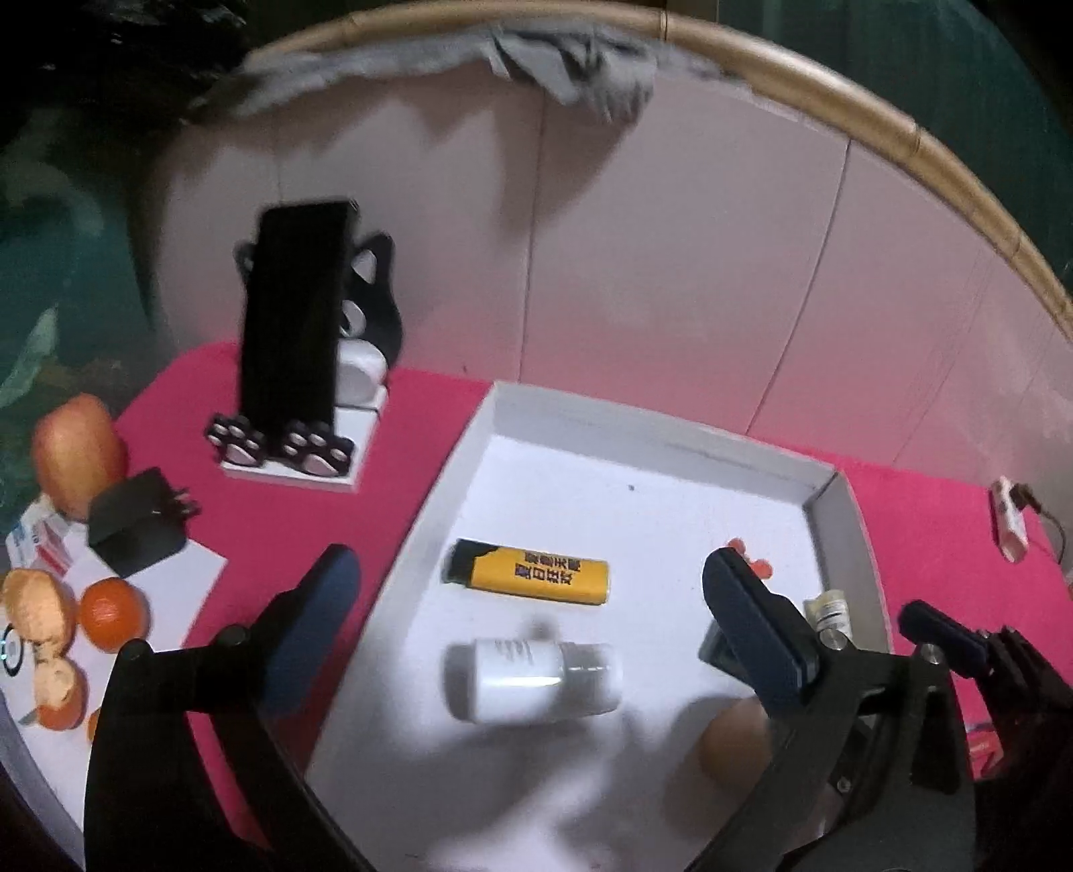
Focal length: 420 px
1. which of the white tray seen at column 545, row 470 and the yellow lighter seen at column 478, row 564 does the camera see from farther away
the white tray
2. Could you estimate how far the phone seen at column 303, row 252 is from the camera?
It's 19.9 centimeters away.
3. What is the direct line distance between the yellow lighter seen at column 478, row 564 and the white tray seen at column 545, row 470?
That's roughly 8.5 centimeters.
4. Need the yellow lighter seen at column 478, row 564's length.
Best guess, 7.6 centimeters.
